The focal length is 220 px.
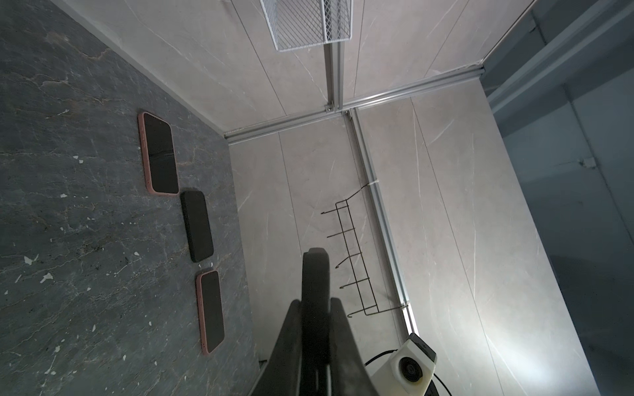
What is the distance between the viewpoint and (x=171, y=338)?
1.258ft

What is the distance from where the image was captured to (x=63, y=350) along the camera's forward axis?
0.796 feet

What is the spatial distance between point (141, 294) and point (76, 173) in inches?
7.35

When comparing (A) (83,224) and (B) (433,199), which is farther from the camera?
(B) (433,199)

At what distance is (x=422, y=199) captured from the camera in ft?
2.482

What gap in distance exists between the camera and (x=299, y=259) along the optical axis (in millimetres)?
773

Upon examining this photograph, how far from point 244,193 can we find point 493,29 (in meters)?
0.917

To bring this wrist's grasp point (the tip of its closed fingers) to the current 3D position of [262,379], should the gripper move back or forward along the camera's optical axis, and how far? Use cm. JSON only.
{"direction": "back", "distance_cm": 3.7}

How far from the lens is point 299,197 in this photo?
0.810 metres

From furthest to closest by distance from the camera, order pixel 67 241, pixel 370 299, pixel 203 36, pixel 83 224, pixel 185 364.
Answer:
pixel 370 299
pixel 203 36
pixel 185 364
pixel 83 224
pixel 67 241

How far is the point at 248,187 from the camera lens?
833 mm

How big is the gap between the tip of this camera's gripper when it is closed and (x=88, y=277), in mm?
347

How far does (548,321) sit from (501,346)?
153 mm

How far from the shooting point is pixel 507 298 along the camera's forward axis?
2.232 ft

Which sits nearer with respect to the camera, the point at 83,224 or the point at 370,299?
the point at 83,224

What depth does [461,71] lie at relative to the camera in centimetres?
78.7

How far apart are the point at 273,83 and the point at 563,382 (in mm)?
1148

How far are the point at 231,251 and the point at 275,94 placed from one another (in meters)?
0.465

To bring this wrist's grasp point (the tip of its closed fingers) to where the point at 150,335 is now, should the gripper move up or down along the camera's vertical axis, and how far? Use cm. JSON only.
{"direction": "down", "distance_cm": 16.3}

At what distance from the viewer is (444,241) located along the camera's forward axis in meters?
0.727

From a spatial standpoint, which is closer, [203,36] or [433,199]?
[203,36]

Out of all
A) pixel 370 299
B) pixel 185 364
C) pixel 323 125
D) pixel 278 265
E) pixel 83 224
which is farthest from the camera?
pixel 323 125

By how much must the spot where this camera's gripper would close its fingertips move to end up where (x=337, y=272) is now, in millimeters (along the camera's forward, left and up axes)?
(649, -72, -209)

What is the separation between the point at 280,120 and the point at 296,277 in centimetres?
53.5

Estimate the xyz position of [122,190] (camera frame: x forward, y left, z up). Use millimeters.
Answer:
(352, 308, -2)

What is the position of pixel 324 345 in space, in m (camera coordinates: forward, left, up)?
(0.072, -0.003, -0.047)

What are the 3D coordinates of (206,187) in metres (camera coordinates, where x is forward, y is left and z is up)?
(0.597, 0.296, 0.006)
